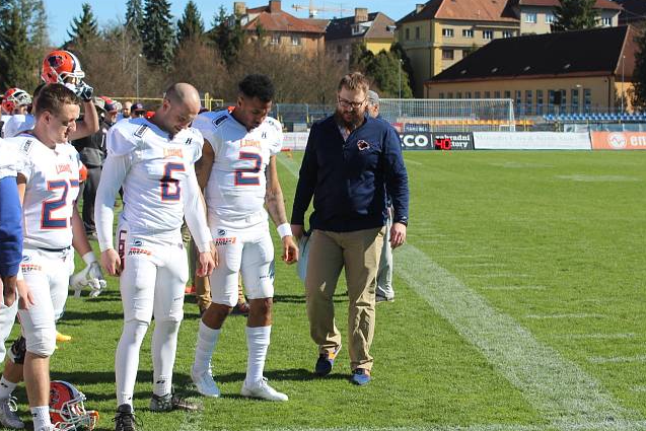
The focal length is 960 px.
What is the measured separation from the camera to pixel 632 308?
28.0 feet

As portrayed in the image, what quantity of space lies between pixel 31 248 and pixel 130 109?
13.4 m

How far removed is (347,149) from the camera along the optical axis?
6.32 meters

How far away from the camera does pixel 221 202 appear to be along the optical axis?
5990 millimetres

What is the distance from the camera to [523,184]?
74.7 feet

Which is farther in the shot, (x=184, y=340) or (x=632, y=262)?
(x=632, y=262)

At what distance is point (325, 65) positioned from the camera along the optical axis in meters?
78.9

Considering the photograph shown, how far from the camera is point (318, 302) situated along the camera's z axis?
6434mm

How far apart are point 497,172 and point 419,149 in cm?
1453

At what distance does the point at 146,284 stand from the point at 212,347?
98 cm

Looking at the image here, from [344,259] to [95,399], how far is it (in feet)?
6.07

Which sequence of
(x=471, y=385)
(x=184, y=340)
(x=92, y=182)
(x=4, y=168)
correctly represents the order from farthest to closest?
(x=92, y=182), (x=184, y=340), (x=471, y=385), (x=4, y=168)

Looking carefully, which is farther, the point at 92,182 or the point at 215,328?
the point at 92,182

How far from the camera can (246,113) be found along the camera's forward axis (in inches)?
235

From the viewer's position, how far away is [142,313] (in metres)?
5.16

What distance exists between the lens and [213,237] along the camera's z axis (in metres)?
5.96

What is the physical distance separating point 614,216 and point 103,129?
8.35 meters

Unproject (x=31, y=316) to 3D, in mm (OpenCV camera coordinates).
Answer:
(-1427, 497, 4727)

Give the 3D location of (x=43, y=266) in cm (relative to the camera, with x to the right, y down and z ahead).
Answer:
(-142, 26, 490)

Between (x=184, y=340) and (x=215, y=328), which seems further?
(x=184, y=340)

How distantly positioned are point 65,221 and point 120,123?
66cm

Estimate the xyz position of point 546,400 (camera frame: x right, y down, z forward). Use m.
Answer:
(1.34, 1.11, 5.78)

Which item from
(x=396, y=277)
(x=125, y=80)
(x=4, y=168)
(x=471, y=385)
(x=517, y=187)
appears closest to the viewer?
(x=4, y=168)
